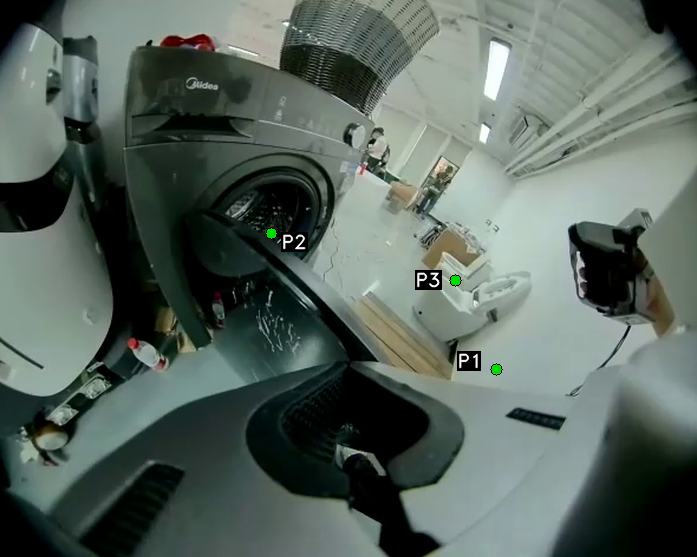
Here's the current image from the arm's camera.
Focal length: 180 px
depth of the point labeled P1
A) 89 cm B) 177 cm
A) 89 cm
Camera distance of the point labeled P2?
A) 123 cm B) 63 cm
B) 63 cm
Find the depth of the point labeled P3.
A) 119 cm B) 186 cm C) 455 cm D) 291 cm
B) 186 cm
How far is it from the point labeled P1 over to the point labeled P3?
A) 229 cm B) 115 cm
B) 115 cm
